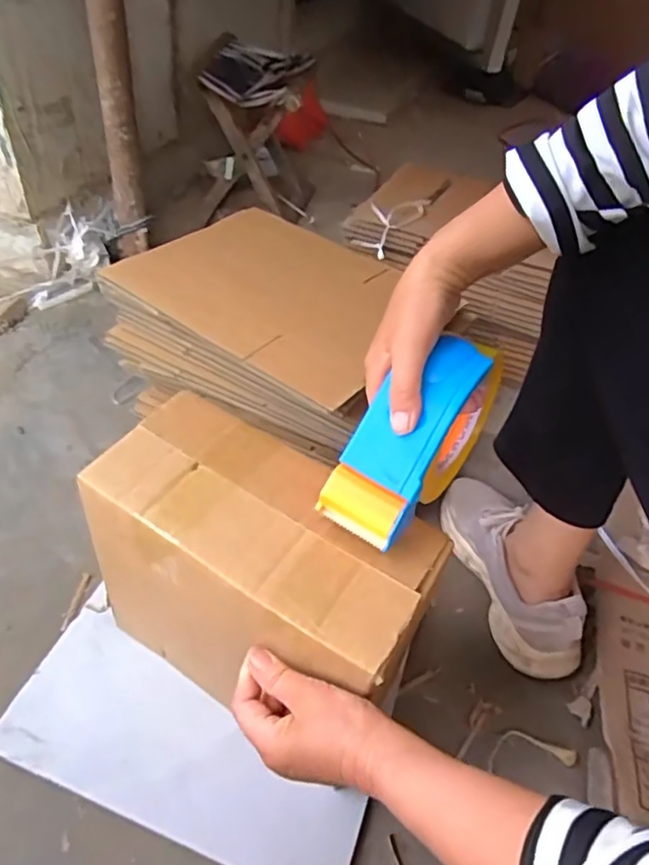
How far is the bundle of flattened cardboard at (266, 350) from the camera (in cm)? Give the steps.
Endpoints: (99, 283), (366, 352)
Physical size ≈ 37.8 cm
Apparent size = √((366 − 99)² + (352 − 283)²) = 276 px
Focal length ≈ 600 px
Distance from the camera = focal length × physical size ÷ apparent size = 600 × 37.8 ÷ 276 = 82.2 cm
